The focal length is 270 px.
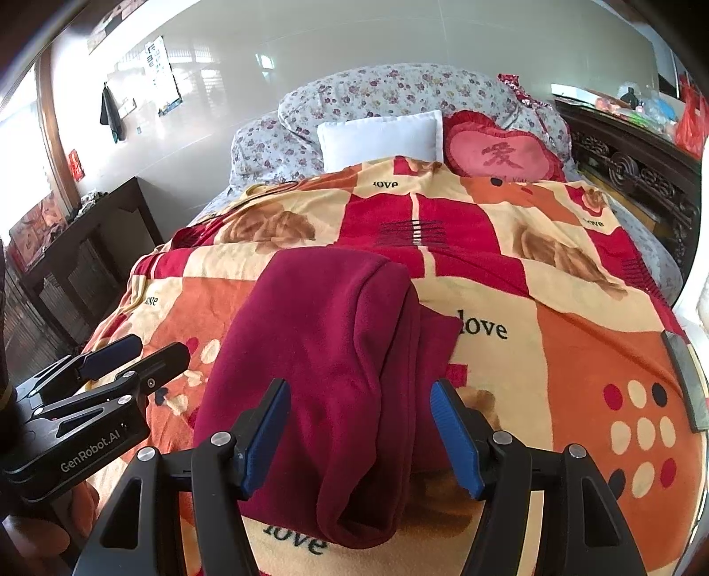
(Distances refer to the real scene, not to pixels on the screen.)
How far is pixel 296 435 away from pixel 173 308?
346 mm

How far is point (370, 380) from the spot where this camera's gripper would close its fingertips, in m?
0.058

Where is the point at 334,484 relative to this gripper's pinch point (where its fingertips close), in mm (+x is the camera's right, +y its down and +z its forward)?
(-13, 58, 2)

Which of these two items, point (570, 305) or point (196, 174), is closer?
point (570, 305)

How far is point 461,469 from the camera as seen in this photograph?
7.1cm

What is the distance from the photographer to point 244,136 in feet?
2.709

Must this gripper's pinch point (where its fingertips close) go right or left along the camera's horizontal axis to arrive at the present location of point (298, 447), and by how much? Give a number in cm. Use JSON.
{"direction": "left", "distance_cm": 3.8}

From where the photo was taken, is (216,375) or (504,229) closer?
(216,375)

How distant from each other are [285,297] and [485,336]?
19.5 cm

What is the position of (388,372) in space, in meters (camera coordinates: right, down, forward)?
(0.023, 0.042, 0.192)

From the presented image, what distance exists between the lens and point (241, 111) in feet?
3.155

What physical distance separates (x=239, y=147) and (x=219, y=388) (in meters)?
1.013

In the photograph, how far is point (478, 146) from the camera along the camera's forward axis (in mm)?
679

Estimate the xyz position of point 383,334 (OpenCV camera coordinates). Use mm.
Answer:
(21, 15, 205)

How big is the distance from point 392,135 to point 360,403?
801mm

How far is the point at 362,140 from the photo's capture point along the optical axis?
0.714 m

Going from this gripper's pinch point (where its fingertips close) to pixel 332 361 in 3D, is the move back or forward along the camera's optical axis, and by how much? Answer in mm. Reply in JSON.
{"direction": "forward", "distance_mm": 71}

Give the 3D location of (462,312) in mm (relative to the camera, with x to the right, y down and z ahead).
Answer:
(108, -2, 263)

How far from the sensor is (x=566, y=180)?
61.1 cm

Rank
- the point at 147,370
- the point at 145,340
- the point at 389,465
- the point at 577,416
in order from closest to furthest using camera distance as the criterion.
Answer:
the point at 147,370 → the point at 389,465 → the point at 577,416 → the point at 145,340

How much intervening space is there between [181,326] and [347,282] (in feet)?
0.926

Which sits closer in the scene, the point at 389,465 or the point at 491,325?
the point at 389,465

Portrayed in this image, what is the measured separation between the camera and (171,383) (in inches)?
11.26

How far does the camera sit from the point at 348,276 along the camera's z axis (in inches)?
9.52

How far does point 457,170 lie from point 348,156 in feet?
1.136

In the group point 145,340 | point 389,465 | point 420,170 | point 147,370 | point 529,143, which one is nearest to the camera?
point 147,370

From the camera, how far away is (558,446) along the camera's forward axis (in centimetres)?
17.4
